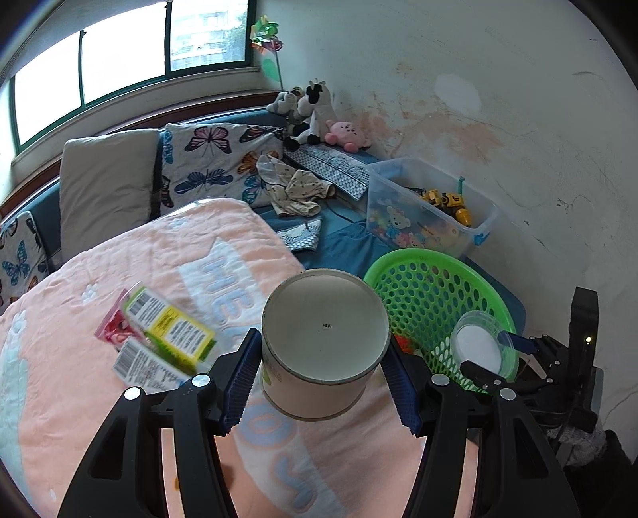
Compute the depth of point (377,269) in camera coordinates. around 334 millimeters
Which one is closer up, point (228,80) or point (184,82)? point (184,82)
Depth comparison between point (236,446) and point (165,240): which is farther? point (165,240)
